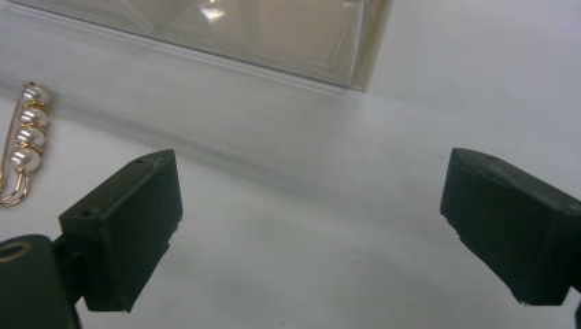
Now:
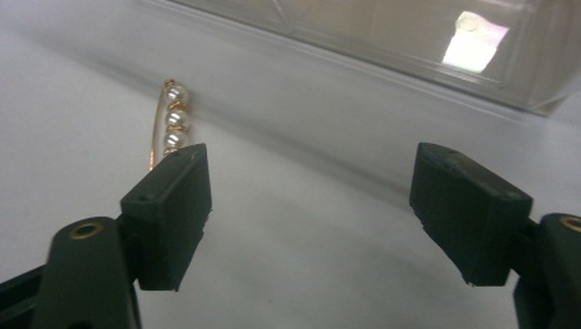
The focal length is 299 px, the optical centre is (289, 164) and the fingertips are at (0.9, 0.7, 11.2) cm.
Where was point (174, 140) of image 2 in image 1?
[26, 136]
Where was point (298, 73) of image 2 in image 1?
[158, 70]
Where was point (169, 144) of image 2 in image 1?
[19, 139]
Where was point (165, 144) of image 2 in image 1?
[15, 140]
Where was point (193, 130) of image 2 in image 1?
[53, 127]
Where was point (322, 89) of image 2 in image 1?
[179, 82]
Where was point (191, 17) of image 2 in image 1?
[59, 24]
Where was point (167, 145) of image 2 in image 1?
[18, 141]
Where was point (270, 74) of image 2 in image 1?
[133, 72]
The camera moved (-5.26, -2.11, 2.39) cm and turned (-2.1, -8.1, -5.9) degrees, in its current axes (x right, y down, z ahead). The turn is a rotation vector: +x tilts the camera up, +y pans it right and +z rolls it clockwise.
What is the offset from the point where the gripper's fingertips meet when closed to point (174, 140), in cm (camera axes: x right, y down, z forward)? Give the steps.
Match in image 1: (26, 136)
Lens distortion: small
Without the rotation = (26, 136) rotated by (2.1, 8.1, 5.9) degrees = (96, 106)
Parallax in x = 96 - 174 = -78 px
Pixels from centre = 96 - 289 = -193 px
Depth = (focal length * move right - pixels from centre * move ahead) / parallax = (299 * (-5.26) - (-193) * 2.39) / (-78) = (-1572.74 - (-461.27)) / (-78) = -1111.47 / (-78) = 14.2 cm
Right of the camera = (x - centre x) * depth / focal length = (174 - 289) * 14.2 / 299 = -5.5 cm
Down from the camera = (y - centre y) * depth / focal length = (140 - 164) * 14.2 / 299 = -1.1 cm
Offset = (right, down, depth) - fingertips = (-5.5, -1.1, 14.2) - (0.9, 0.7, 11.2) = (-6.4, -1.8, 3.0) cm
Would the fingertips close on that exact spot? no
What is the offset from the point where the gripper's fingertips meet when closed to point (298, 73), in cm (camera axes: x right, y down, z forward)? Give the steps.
Match in image 1: (158, 70)
Lens distortion: small
Without the rotation = (158, 70) rotated by (2.1, 8.1, 5.9) degrees = (215, 52)
Parallax in x = 215 - 298 = -83 px
Pixels from centre = 215 - 289 = -74 px
Depth = (focal length * move right - pixels from centre * move ahead) / parallax = (299 * (-5.26) - (-74) * 2.39) / (-83) = (-1572.74 - (-176.86)) / (-83) = -1395.88 / (-83) = 16.8 cm
Right of the camera = (x - centre x) * depth / focal length = (298 - 289) * 16.8 / 299 = 0.5 cm
Down from the camera = (y - centre y) * depth / focal length = (73 - 164) * 16.8 / 299 = -5.1 cm
Offset = (right, down, depth) - fingertips = (0.5, -5.1, 16.8) - (0.9, 0.7, 11.2) = (-0.4, -5.8, 5.6) cm
Would the fingertips close on that exact spot? no
